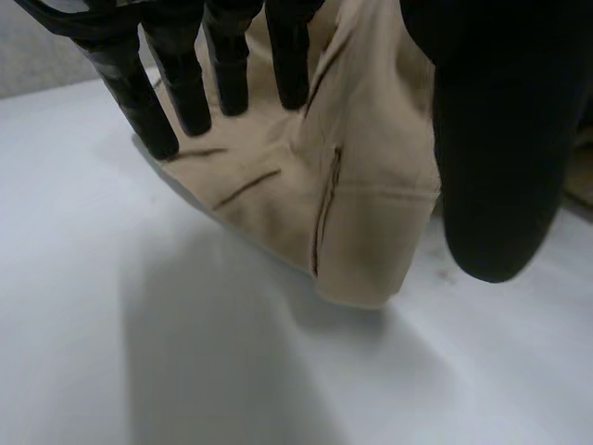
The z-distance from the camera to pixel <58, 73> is 61.7 centimetres.
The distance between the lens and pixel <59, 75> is 61.9 centimetres.
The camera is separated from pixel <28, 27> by 57.2 centimetres.
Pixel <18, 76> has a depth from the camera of 59.6 centimetres.
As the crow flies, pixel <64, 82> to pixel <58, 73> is 1.6 centimetres.
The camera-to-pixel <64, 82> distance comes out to 62.5 centimetres.
